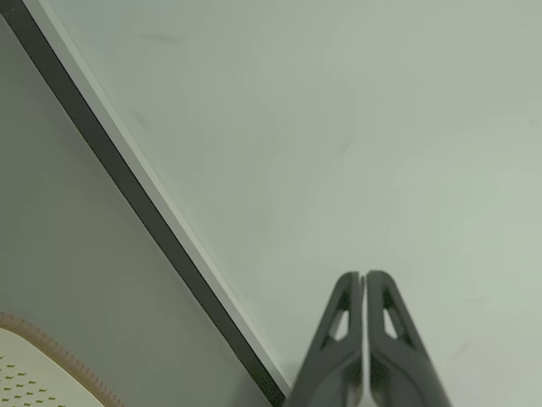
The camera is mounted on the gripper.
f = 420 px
What's the camera's distance to the surface at (0, 264) (centimetres)? Format: JSON

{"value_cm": 53.9}

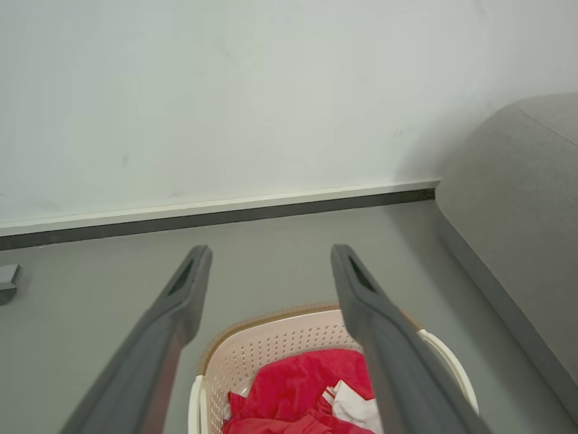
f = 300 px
What's the camera's distance to the surface at (276, 303) (centimetres)? Format: JSON

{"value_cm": 56.8}

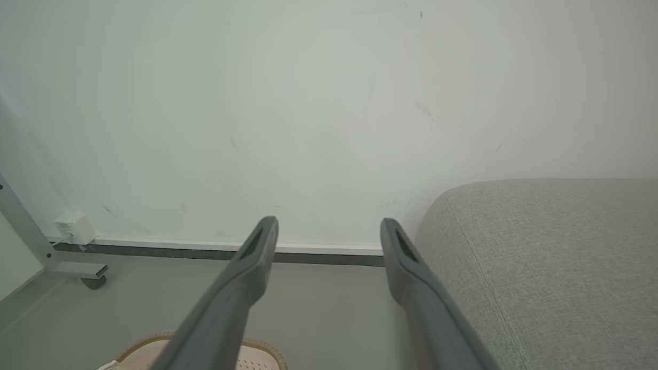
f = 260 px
What's the camera's distance to the surface at (225, 350) (centimetres)? Format: JSON

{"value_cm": 6.0}

